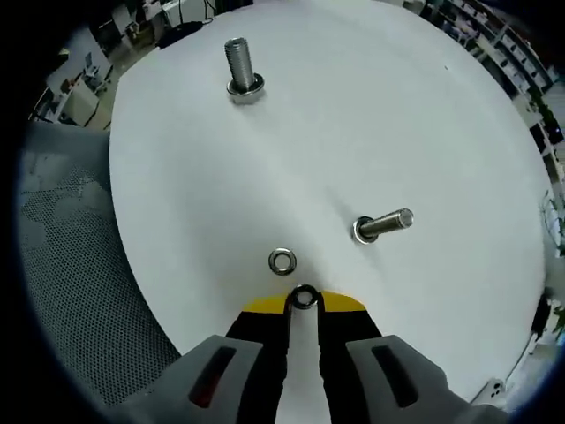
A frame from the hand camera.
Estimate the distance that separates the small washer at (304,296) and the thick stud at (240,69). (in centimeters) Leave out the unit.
18.7
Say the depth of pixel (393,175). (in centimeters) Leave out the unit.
14.2
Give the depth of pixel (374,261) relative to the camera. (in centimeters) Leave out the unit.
12.7
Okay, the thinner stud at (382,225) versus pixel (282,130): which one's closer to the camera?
thinner stud at (382,225)
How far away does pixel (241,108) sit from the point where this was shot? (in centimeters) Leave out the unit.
15.5
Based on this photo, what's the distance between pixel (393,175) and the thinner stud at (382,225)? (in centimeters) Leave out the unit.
7.5
